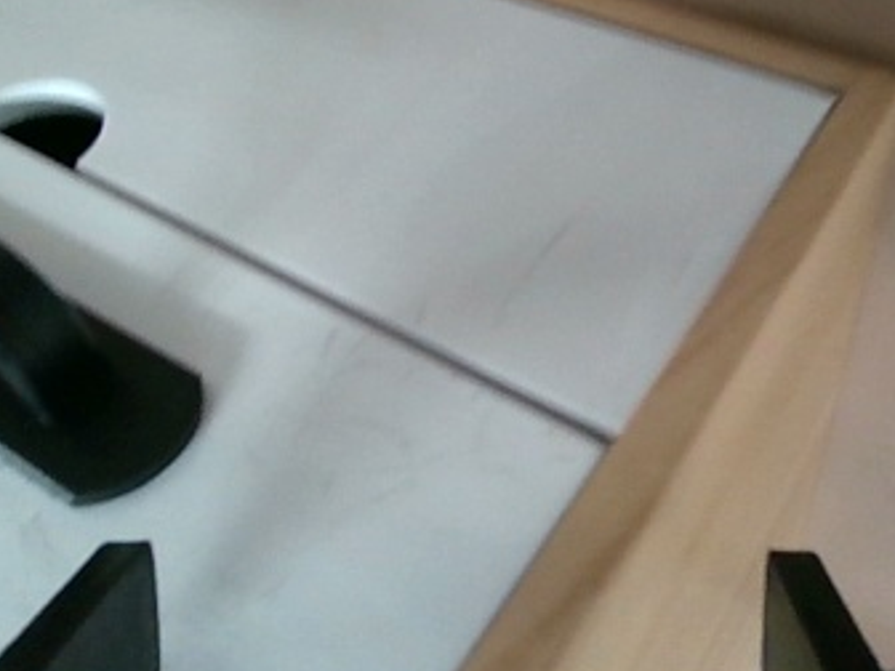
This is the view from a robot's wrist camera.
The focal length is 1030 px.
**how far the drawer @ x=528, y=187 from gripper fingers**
8cm

